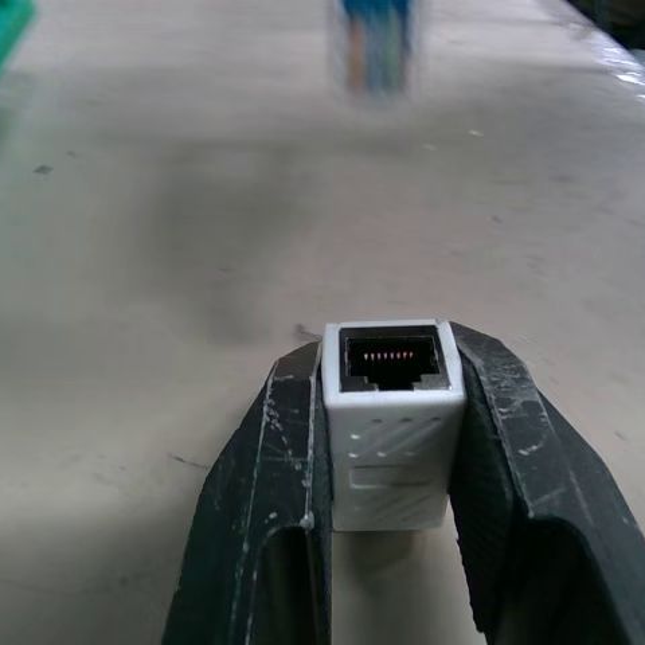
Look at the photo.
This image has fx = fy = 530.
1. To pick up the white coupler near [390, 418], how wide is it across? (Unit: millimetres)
18 millimetres
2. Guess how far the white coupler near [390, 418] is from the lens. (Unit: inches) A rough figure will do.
3 inches
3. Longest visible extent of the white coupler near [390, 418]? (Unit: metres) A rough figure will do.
0.03 metres
